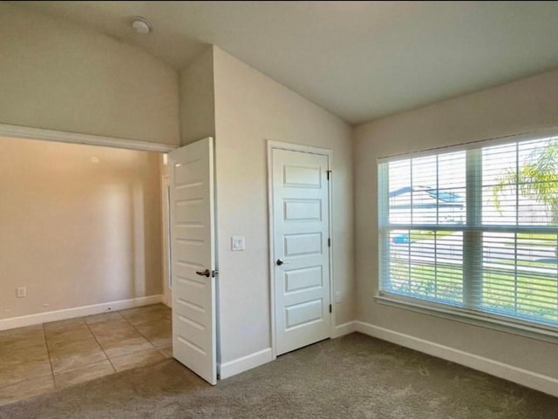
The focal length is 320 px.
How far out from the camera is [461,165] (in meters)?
2.90

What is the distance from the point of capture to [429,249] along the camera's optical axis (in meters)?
3.17

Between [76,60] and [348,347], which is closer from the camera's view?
[76,60]

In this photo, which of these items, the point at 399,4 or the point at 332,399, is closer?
the point at 399,4

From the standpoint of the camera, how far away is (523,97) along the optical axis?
253cm

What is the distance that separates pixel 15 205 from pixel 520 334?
568 cm

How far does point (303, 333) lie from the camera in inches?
131

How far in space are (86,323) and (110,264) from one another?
2.92 feet

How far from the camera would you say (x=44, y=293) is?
4344mm

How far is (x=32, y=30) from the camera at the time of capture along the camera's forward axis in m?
2.53

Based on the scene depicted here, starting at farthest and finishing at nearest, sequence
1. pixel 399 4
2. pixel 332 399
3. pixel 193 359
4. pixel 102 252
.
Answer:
pixel 102 252 → pixel 193 359 → pixel 332 399 → pixel 399 4

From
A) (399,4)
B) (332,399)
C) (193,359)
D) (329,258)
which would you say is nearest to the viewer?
(399,4)

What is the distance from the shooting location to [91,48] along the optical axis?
2756 millimetres

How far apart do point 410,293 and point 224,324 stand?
1.92 meters

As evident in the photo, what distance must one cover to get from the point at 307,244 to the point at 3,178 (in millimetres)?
3954

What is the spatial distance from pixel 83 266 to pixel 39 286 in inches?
21.3

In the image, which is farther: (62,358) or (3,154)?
(3,154)

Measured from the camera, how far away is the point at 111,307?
4820 mm

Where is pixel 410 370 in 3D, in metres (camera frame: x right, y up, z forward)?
(1.15, -1.41, 2.82)

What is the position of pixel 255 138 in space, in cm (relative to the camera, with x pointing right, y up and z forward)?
(-22, 67, 300)

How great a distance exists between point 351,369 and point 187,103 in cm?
289

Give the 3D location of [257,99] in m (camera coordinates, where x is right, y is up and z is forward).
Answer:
(-0.20, 1.03, 3.01)

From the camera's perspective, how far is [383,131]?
3514 millimetres
